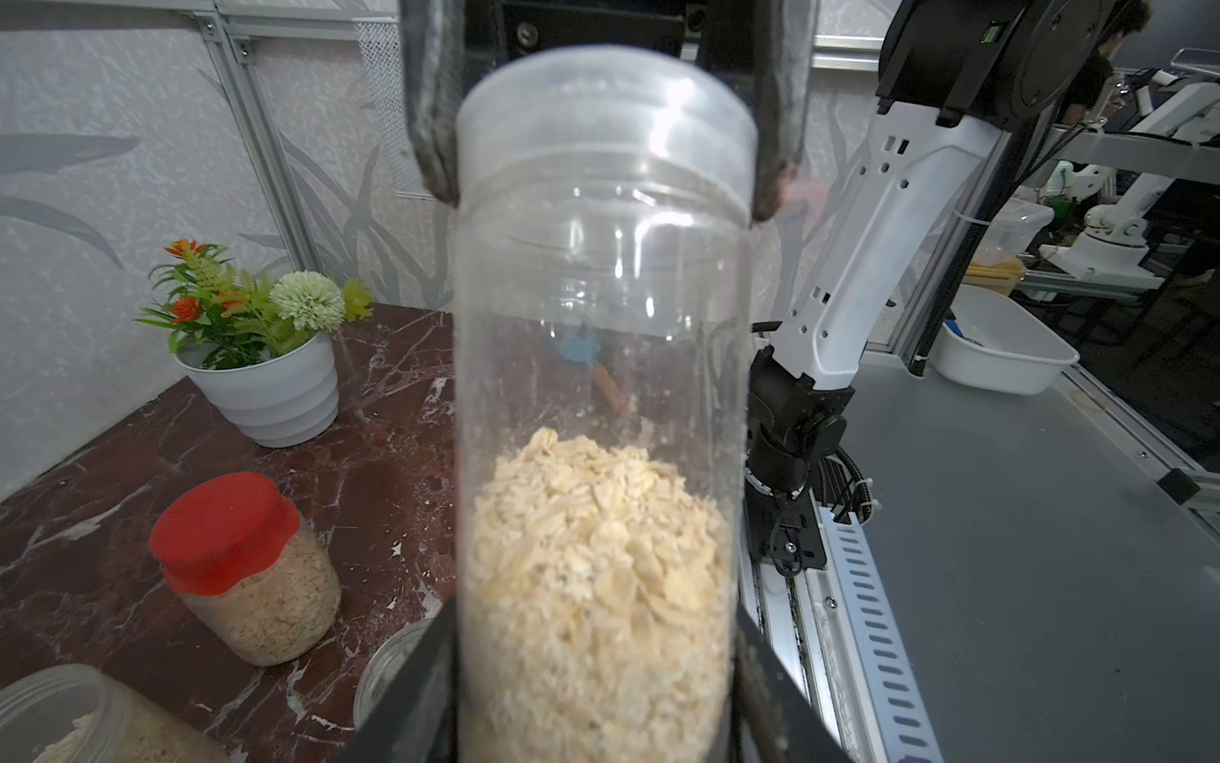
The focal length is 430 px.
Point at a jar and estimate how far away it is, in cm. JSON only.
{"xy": [243, 560], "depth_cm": 26.5}
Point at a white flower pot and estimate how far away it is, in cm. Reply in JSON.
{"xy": [277, 398], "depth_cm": 44.0}
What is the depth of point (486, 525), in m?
0.066
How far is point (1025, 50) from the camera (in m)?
0.230
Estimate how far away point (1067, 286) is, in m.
0.933
